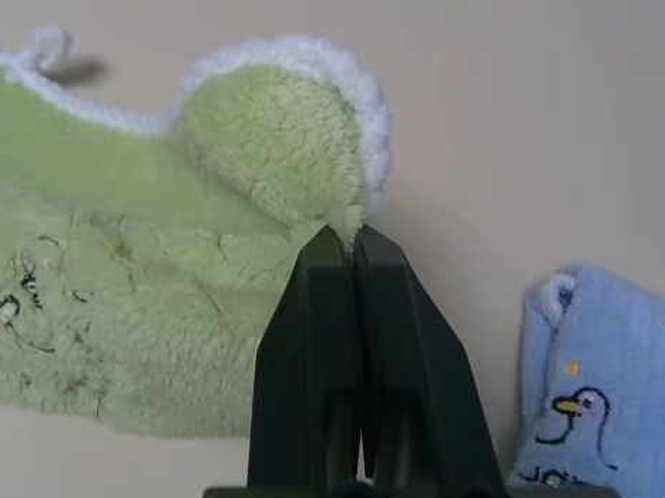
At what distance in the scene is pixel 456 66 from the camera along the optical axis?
32.0 centimetres

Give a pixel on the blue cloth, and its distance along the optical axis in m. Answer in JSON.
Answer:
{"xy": [637, 411], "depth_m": 0.222}

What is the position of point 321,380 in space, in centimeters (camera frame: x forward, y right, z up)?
(8.4, -0.2, -1.9)

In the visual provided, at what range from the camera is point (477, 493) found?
2.62 inches

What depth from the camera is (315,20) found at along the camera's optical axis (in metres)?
0.313

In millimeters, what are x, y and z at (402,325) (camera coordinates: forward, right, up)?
(93, 11, -12)

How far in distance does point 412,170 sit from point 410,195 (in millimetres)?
15

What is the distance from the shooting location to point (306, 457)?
74 millimetres

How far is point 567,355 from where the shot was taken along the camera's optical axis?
0.759 feet

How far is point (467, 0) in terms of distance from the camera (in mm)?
336

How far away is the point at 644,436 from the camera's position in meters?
0.219

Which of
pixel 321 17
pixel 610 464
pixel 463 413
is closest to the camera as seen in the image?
pixel 463 413

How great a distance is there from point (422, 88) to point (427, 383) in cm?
25.3

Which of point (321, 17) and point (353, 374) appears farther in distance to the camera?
point (321, 17)

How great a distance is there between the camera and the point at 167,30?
11.56 inches

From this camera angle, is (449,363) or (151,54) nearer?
(449,363)

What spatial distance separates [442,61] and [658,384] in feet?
0.640
